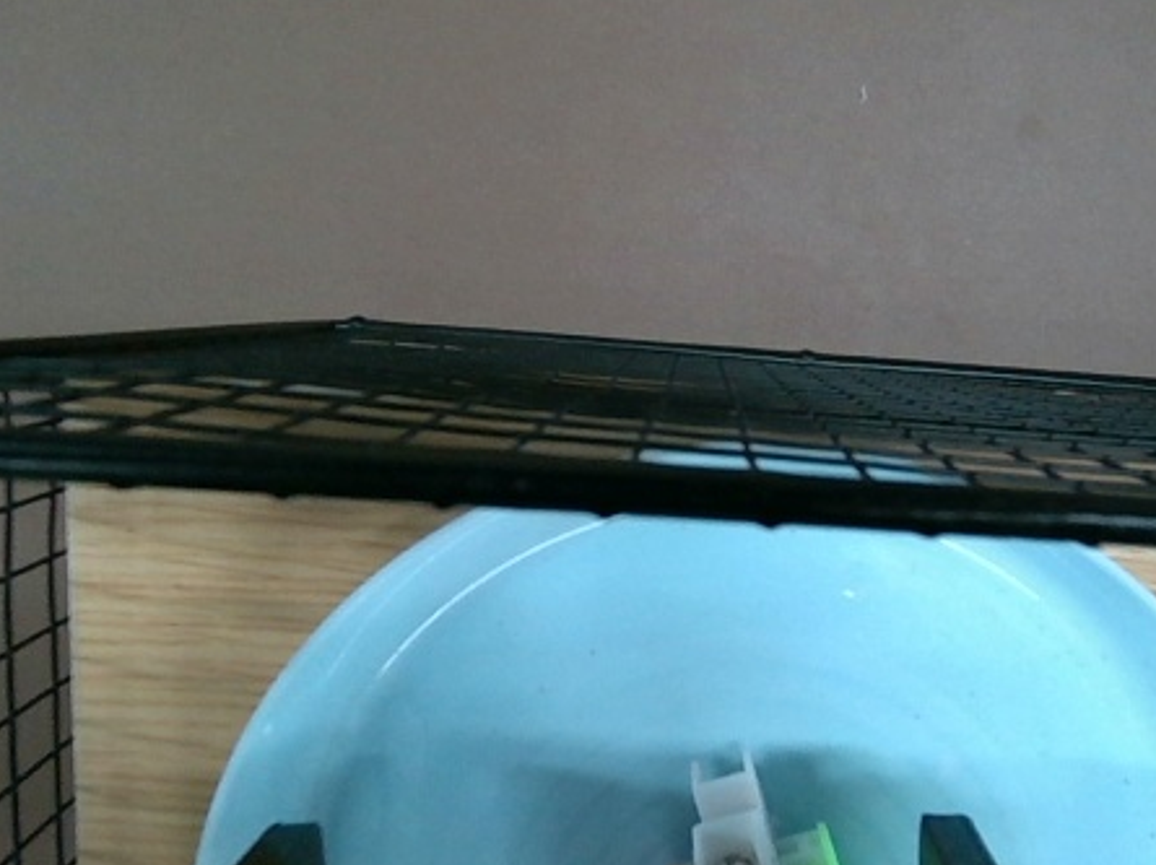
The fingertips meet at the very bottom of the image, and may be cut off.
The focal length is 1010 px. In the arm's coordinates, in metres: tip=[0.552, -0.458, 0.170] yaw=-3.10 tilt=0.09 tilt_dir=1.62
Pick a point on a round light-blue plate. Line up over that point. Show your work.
Round light-blue plate: pixel (489, 728)
Where the gripper would land: (633, 791)
Error right in the picture ≈ -0.025 m
Error up in the picture ≈ 0.014 m
Picture right, in the arm's axes = (cos(yaw), sin(yaw)) = (cos(-3.10), sin(-3.10)) = (-0.999, -0.042)
Picture up, in the arm's axes = (-sin(yaw), cos(yaw)) = (0.042, -0.999)
Move = error right × picture right + error up × picture up = -0.025 × (-0.999, -0.042) + 0.014 × (0.042, -0.999) = (0.026, -0.013) m
New position = tip + move = (0.552, -0.458) + (0.026, -0.013) = (0.578, -0.471) m
Distance to move = √(0.026² + (-0.013)²) = 0.029 m
Lined up already (within 0.02 m)? 0.029 ≥ 0.02, so no
